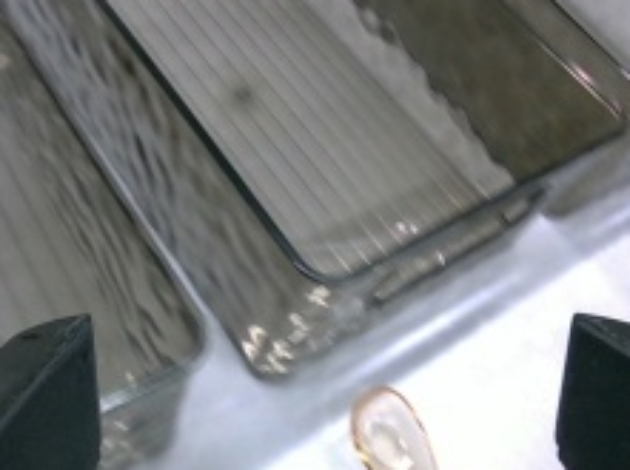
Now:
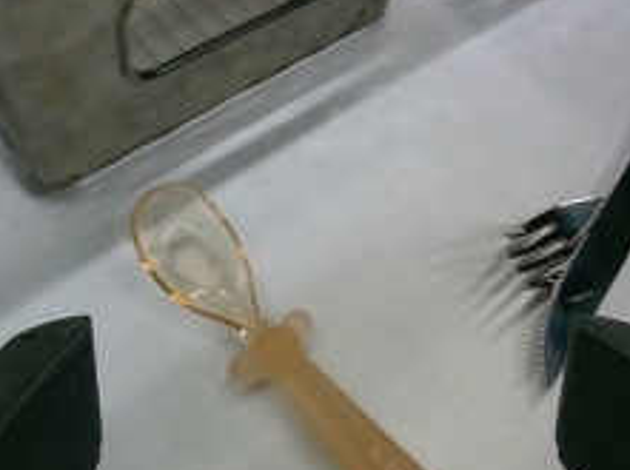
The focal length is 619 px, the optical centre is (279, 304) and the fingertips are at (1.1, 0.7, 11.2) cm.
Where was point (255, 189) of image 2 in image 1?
[425, 384]
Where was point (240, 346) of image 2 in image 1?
out of view
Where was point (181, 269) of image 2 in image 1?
[377, 452]
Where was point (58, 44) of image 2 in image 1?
[345, 295]
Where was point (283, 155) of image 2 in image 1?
[445, 356]
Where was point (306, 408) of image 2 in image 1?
out of view
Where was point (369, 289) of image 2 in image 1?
out of view
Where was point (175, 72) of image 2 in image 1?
[389, 298]
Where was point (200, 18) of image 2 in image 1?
[419, 264]
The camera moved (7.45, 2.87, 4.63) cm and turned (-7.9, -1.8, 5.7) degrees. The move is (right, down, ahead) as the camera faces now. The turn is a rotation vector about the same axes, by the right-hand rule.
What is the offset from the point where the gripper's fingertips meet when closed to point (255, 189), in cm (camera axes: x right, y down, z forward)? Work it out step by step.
In image 1: (425, 384)
Lens distortion: small
Without the rotation = (425, 384) rotated by (7.9, 1.8, -5.7) degrees = (448, 283)
Disparity in x = 448 - 255 = 193 px
Pixels from centre = 448 - 279 = 169 px
Depth = (focal length × move right - pixels from centre × move ahead) / disparity = (619 × 7.45 - 169 × 4.63) / 193 = (4611.55 - 782.47) / 193 = 3829.08 / 193 = 19.8 cm
Right of the camera = (x - centre x) × depth / focal length = (255 - 279) × 19.8 / 619 = -0.8 cm
Down from the camera = (y - centre y) × depth / focal length = (189 - 304) × 19.8 / 619 = -3.7 cm
From the fingertips = (right, down, depth) - fingertips = (-0.8, -3.7, 19.8) - (1.1, 0.7, 11.2) = (-1.9, -4.4, 8.6) cm
Is that point where the fingertips would close? no
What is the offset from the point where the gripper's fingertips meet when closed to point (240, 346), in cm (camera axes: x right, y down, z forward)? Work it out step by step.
In image 1: out of view, so can't triangulate
Depth ≈ 17.7 cm
Right of the camera = (x - centre x) × depth / focal length = (240 - 279) × 17.7 / 619 = -1.1 cm
Down from the camera = (y - centre y) × depth / focal length = (346 - 304) × 17.7 / 619 = 1.2 cm
From the fingertips = (right, down, depth) - fingertips = (-1.1, 1.2, 17.7) - (1.1, 0.7, 11.2) = (-2.2, 0.5, 6.5) cm
Is that point where the fingertips would close? no
